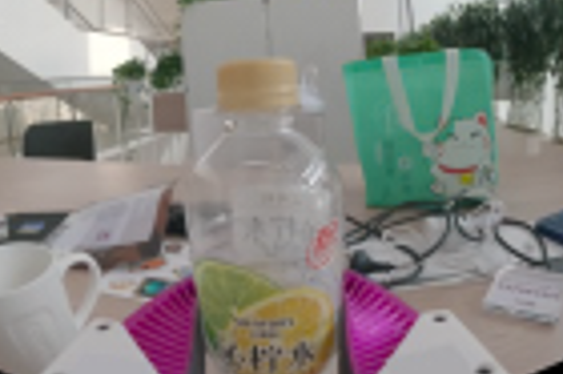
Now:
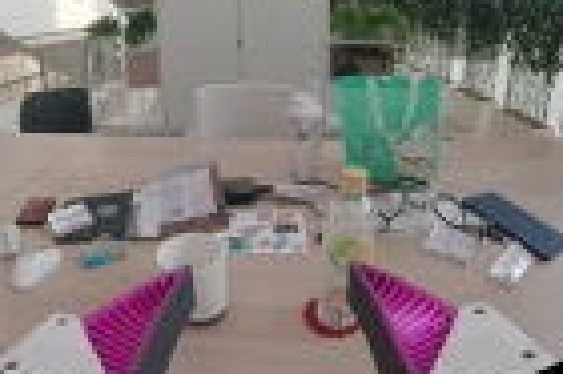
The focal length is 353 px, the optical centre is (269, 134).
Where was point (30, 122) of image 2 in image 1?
[32, 149]
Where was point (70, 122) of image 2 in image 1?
[71, 150]
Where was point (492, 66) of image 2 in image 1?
[538, 95]
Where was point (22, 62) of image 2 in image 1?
[57, 107]
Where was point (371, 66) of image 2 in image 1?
hidden
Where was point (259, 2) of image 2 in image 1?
[289, 40]
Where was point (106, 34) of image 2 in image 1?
[133, 76]
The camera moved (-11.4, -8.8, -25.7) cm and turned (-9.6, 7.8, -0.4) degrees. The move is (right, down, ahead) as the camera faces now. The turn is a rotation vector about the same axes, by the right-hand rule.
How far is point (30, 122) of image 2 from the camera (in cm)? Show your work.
Match in image 1: (32, 149)
Lens distortion: too large to triangulate
Depth ~ 152.9 cm
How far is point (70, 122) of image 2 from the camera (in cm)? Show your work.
Match in image 1: (71, 150)
Lens distortion: too large to triangulate
Depth ~ 157.2 cm
